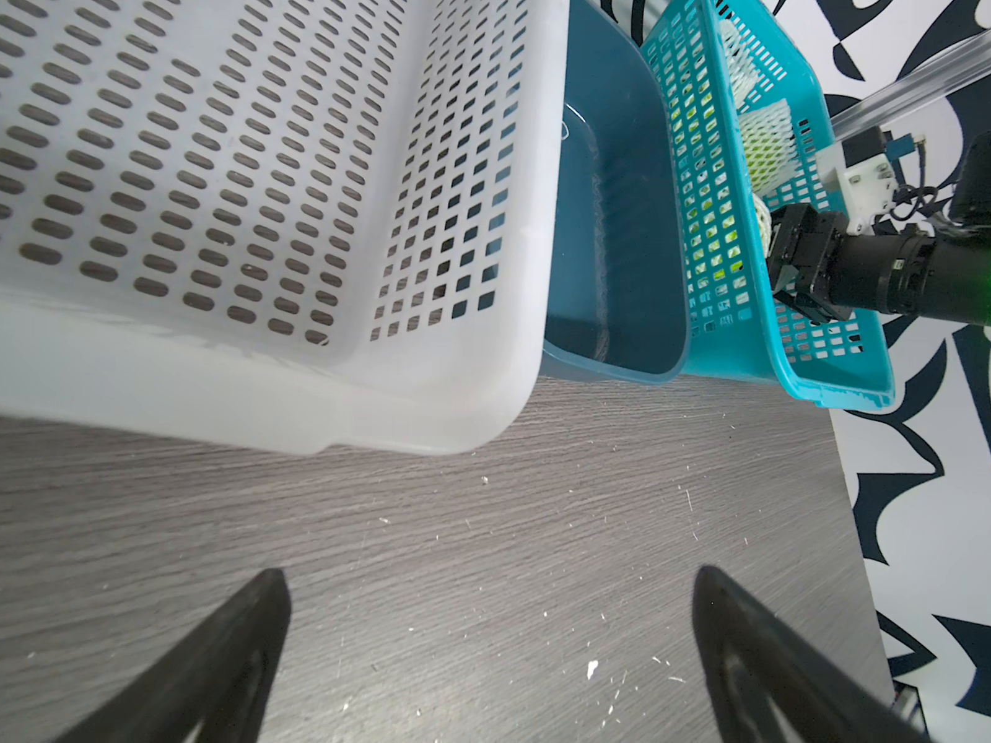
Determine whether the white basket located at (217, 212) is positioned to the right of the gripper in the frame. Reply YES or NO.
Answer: NO
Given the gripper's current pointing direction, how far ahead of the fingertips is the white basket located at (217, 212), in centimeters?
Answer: Around 12.7 centimeters forward.
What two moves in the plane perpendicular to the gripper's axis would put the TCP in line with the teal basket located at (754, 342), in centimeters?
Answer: Move the gripper 17.2 centimeters right and 2.2 centimeters down.
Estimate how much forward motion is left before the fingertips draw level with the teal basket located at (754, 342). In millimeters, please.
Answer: 176 millimeters more.
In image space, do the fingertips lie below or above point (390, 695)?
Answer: In the photo, the fingertips are above point (390, 695).
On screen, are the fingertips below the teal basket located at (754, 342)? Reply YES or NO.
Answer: YES.
